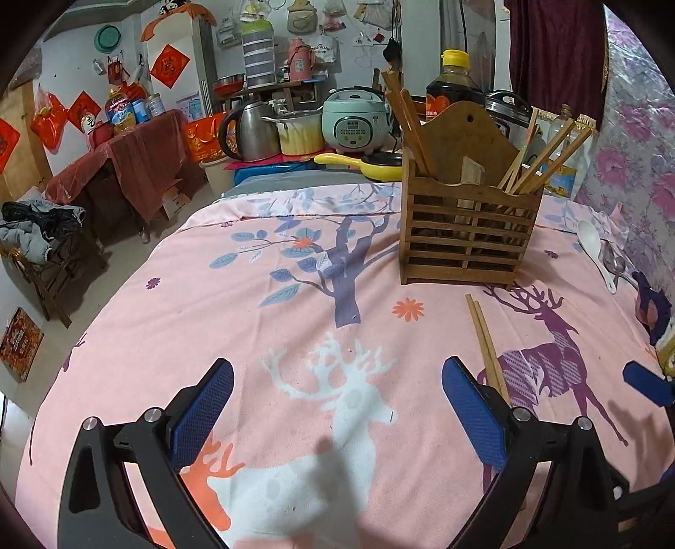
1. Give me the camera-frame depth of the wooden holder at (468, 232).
Roughly 9.2 inches.
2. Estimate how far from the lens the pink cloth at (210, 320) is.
Around 9.5 inches.
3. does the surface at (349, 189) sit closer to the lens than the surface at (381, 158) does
Yes.
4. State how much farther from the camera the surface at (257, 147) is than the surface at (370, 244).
17.8 inches, approximately.
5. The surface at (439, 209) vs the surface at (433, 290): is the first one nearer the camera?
Yes.
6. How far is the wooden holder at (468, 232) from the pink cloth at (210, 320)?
Roughly 10.9 inches.
